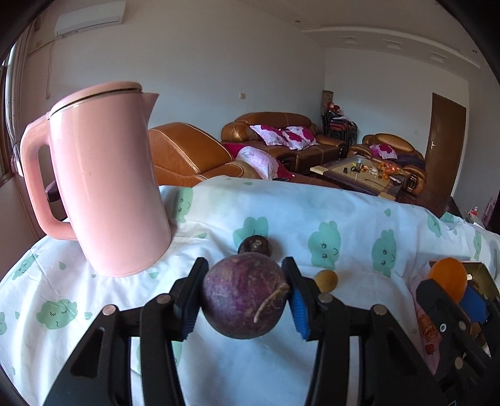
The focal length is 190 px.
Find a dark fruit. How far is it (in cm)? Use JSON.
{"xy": [255, 245], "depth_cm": 21.9}
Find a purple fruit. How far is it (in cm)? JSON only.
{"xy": [244, 295], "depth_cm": 8.0}
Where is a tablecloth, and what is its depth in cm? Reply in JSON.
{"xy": [344, 219], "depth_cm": 22.9}
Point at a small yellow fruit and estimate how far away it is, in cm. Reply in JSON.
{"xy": [326, 280], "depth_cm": 17.5}
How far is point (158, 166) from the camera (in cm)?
122.6
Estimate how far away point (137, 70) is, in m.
1.374
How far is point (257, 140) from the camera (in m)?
2.277
